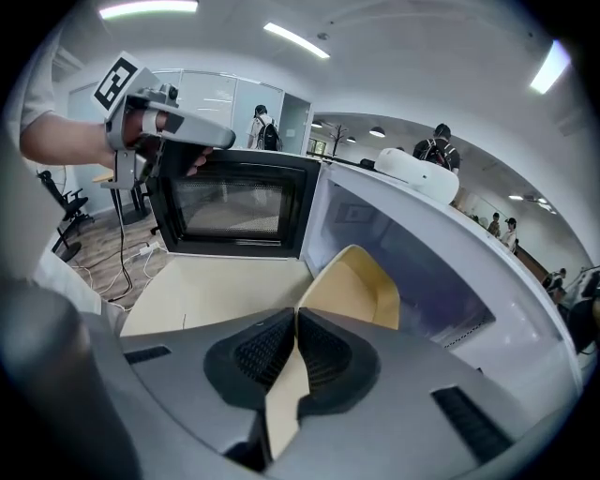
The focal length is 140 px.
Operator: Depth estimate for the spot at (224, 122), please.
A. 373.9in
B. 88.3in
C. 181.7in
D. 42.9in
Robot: B
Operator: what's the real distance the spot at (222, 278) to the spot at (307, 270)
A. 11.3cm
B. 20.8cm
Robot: B
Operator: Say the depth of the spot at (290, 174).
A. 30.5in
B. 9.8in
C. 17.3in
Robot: B
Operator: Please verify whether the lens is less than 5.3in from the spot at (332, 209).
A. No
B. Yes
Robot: A
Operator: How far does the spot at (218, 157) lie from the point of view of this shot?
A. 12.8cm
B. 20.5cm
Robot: B
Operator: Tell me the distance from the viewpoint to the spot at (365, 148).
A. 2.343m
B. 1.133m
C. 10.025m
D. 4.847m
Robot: D
